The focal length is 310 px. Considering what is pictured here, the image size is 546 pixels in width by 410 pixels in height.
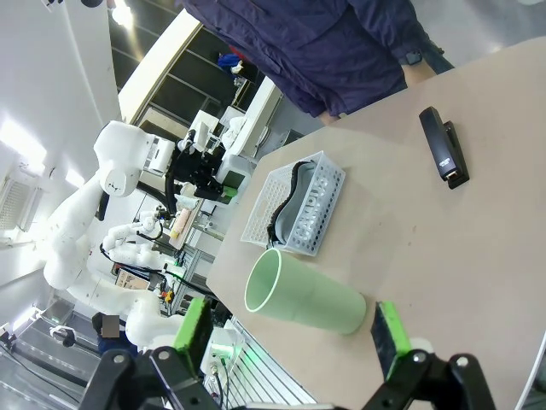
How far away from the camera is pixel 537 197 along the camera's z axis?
24.6 centimetres

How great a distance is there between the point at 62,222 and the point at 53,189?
11.199 feet

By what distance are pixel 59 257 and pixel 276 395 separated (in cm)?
68.9

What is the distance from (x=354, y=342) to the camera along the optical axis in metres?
0.405

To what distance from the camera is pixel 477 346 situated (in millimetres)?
245

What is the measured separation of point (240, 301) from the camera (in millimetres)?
835

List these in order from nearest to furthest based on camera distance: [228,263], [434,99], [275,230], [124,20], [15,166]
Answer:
[434,99]
[275,230]
[228,263]
[15,166]
[124,20]

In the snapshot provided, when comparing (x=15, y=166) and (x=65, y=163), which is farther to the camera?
(x=65, y=163)

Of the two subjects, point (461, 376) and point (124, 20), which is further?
point (124, 20)

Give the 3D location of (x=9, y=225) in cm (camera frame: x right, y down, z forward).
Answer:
(-265.5, 13.6, 228.5)

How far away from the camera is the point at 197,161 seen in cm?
66.9

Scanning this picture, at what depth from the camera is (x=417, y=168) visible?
1.478ft

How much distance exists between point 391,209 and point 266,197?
1.445 feet

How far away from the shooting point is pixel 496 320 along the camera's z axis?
9.44 inches

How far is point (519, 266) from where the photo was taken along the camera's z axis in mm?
240

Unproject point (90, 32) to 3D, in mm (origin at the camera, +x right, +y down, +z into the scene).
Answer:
(-1678, -1638, 2121)

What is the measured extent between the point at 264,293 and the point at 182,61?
20.314ft

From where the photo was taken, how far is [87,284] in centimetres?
81.2

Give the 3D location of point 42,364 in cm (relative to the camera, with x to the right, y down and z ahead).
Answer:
(-289.9, 191.1, 272.8)

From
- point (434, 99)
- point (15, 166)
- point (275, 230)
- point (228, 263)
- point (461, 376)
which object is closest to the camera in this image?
point (461, 376)

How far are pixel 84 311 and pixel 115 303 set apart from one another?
526.4 centimetres

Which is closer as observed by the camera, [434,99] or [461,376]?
[461,376]

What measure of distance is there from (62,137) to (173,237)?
6.267ft
